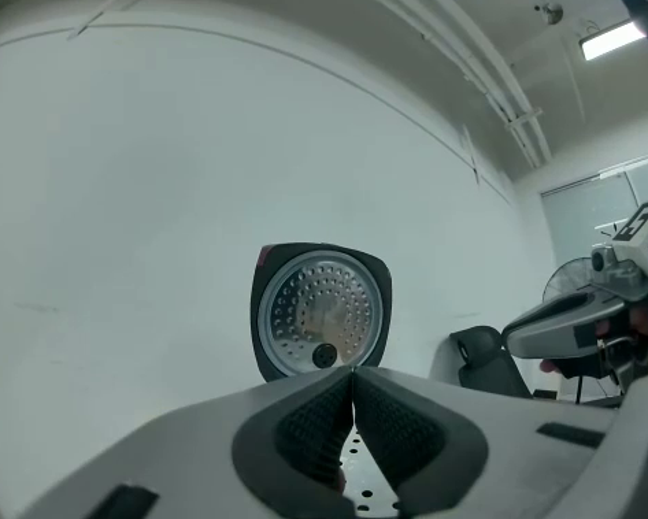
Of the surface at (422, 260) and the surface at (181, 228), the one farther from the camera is the surface at (422, 260).
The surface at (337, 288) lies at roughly 36 centimeters from the camera.
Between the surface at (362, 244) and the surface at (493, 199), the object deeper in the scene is the surface at (493, 199).
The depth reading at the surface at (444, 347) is 77 centimeters.
